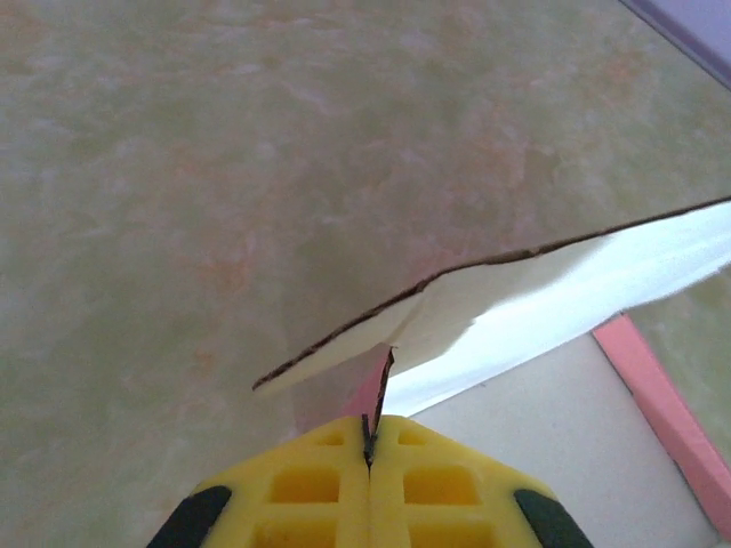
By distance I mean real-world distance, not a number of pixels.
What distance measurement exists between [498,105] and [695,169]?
0.188 meters

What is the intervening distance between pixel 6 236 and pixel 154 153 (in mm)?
87

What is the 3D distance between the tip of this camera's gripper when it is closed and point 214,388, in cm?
14.4

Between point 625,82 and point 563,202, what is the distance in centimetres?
18.6

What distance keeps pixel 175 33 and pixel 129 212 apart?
0.148 metres

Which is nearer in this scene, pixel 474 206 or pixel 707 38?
pixel 474 206

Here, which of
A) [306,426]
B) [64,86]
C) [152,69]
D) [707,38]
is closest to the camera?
[306,426]

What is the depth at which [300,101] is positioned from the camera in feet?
1.014

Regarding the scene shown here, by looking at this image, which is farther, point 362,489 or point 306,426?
point 306,426

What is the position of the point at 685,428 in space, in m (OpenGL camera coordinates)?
(0.175, -0.085, -0.242)

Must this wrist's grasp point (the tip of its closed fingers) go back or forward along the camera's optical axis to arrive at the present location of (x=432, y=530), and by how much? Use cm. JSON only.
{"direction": "back", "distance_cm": 3.8}

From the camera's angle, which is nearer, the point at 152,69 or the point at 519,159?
the point at 152,69

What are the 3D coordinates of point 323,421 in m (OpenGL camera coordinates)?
(-0.021, -0.073, -0.222)

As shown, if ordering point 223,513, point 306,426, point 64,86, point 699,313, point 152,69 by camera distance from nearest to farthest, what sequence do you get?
point 223,513 → point 306,426 → point 64,86 → point 152,69 → point 699,313

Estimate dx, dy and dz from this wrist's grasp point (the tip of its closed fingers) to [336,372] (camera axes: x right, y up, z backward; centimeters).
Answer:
(-1.6, -2.2, -13.8)

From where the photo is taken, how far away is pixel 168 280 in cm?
23.3

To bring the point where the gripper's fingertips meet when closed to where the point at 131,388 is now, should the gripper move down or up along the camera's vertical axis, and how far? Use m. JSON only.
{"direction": "down", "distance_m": 0.024}

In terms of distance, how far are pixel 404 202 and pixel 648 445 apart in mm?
202

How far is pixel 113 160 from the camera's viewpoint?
0.255m

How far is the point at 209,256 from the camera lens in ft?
0.802

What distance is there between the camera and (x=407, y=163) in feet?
1.011

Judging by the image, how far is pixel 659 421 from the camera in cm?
25.3

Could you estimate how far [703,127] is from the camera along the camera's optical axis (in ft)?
1.376

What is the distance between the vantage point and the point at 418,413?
0.764 feet

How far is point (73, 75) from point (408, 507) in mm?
321

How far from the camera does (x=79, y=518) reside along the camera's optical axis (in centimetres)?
18.2

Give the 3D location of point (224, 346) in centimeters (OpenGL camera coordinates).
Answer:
(-7.1, -3.7, -22.5)
